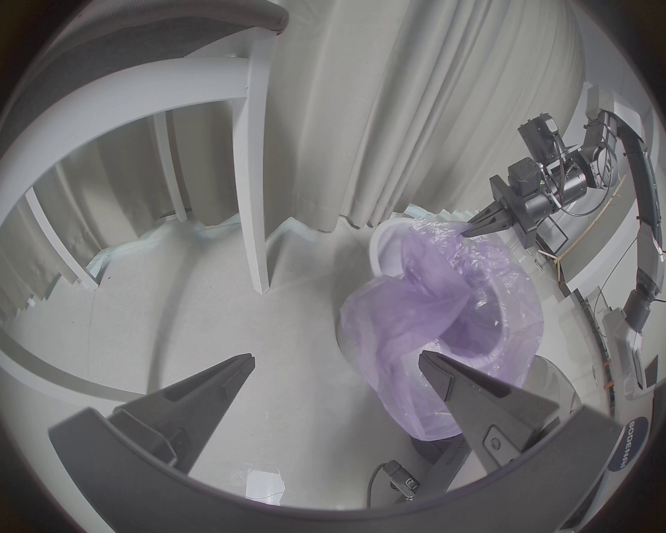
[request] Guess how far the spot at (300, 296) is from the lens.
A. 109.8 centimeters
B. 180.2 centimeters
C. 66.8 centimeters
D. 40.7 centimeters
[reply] D
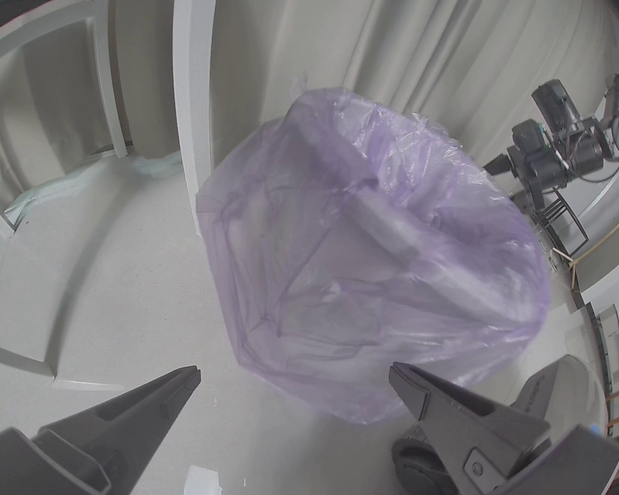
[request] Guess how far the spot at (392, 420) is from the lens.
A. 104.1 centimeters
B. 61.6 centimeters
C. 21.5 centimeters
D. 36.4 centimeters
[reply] C
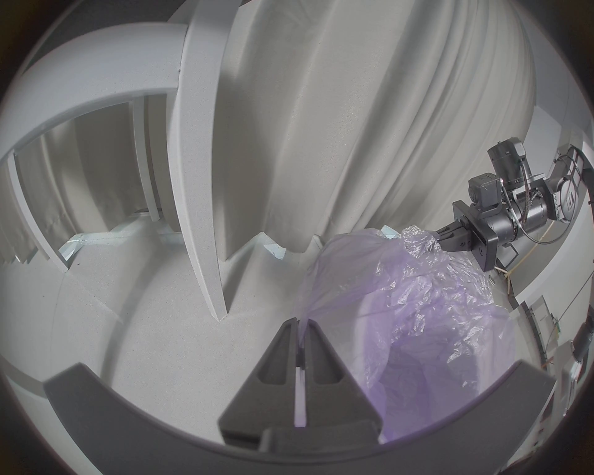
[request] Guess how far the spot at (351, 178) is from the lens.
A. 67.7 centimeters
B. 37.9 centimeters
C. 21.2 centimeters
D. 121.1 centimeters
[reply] B
